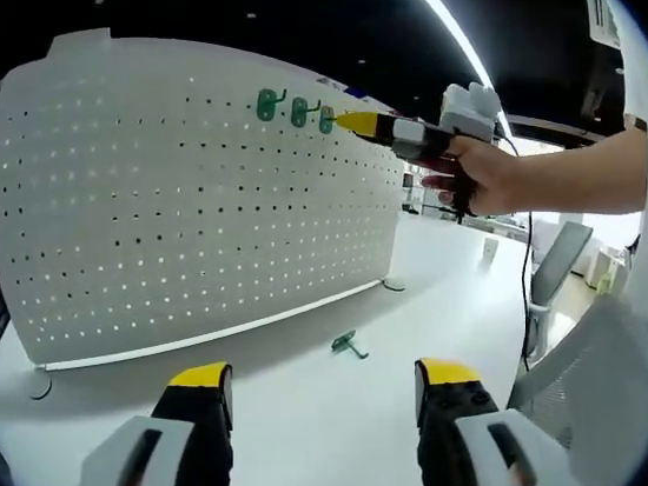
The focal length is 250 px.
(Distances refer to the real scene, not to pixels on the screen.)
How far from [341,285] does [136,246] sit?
35.9 cm

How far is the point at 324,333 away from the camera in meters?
0.363

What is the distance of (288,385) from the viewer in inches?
9.93

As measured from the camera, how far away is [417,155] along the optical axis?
10.49 inches

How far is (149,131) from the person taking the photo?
0.195m

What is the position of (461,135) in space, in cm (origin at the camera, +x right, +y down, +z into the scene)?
(15.2, -12.0, 22.8)

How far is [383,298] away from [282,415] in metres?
0.339

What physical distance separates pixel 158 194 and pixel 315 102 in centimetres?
24.6

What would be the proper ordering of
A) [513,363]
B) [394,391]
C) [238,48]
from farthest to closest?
[238,48] → [513,363] → [394,391]

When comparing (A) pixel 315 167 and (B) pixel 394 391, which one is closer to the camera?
(B) pixel 394 391

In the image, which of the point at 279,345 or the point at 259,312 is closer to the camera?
the point at 279,345

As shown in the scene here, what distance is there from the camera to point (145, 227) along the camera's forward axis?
22.1cm

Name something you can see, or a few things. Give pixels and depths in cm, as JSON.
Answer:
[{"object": "table", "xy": [318, 433], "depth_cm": 19.0}, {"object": "white pegboard", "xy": [177, 197], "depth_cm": 23.9}]

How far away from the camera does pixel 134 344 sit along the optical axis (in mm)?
230

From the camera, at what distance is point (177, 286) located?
26.2cm

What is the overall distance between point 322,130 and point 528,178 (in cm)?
28.6

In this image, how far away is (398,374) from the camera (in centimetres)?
28.2

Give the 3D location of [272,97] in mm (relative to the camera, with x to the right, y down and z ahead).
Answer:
(-66, -189, 279)
